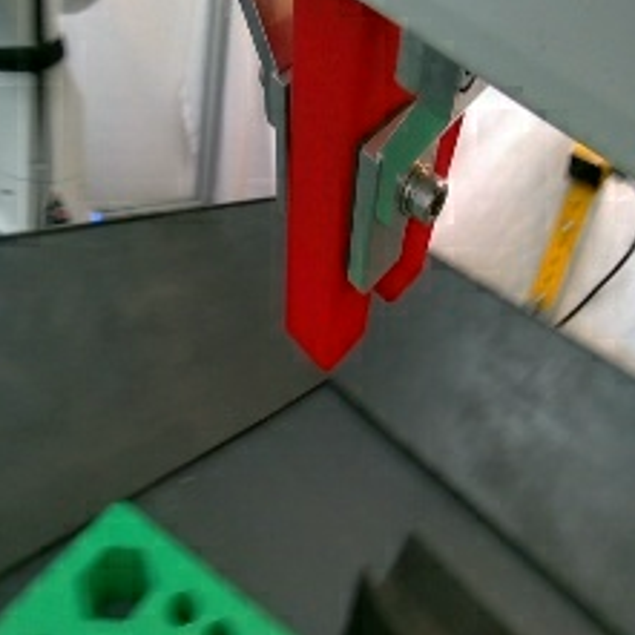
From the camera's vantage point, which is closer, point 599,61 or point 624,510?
point 599,61

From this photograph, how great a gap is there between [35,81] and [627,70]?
564 millimetres

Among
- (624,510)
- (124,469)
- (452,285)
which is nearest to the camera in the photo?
(124,469)

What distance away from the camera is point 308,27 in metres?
0.107

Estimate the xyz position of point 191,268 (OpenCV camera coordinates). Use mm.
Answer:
(-148, -43, 526)

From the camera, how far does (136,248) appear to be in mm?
484

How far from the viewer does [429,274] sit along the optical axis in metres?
0.657

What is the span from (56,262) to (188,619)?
27.5 cm

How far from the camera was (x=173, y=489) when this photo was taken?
46.3cm

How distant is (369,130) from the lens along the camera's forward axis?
0.118 metres

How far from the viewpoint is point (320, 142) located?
4.73 inches

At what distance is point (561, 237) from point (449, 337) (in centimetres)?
18.0

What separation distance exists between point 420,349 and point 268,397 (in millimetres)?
215

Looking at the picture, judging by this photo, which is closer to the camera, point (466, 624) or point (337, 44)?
point (337, 44)

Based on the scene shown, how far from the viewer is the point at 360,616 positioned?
366 mm

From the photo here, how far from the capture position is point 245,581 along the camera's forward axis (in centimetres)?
40.9

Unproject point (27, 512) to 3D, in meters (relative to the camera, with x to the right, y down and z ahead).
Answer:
(-0.248, 0.125, 0.375)

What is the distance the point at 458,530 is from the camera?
0.516 m

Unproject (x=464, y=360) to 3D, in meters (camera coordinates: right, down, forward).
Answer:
(0.194, 0.043, 0.600)

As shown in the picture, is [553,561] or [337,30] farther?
[553,561]

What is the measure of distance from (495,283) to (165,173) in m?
0.756

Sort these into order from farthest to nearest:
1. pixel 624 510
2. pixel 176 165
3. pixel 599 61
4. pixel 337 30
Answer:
pixel 176 165 > pixel 624 510 > pixel 337 30 > pixel 599 61

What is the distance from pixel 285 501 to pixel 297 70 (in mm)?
423
